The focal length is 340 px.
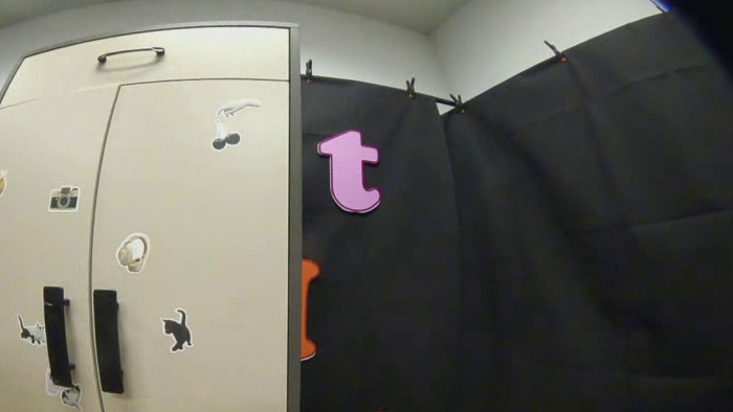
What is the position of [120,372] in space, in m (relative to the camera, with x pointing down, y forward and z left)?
(0.207, 0.251, 0.267)

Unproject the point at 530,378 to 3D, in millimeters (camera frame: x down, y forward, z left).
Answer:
(497, 745, -504)

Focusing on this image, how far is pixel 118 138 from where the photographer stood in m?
0.352

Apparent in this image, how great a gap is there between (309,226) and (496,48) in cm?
162.2

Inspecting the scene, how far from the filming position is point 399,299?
3.070 ft

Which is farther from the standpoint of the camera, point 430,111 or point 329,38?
point 329,38

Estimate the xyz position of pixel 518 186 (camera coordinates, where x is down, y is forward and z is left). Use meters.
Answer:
(-0.086, 0.957, -0.474)

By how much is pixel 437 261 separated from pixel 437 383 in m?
0.444

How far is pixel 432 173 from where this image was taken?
1.126 m

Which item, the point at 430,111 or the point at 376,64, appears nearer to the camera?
the point at 430,111

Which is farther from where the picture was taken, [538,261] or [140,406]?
[538,261]

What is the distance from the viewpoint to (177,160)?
375mm

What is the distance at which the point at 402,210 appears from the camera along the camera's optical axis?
3.379 ft

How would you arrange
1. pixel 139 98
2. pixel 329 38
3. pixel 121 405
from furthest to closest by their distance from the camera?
pixel 329 38, pixel 139 98, pixel 121 405

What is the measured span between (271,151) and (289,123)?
2.18 inches

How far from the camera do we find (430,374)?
918 mm

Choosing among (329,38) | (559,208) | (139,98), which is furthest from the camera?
(329,38)

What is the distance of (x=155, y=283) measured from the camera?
323 millimetres

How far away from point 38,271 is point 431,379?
1061 millimetres

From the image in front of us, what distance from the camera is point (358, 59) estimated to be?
1.699m

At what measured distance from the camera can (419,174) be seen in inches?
43.42

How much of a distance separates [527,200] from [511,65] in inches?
41.94

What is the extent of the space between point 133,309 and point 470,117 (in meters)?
1.231
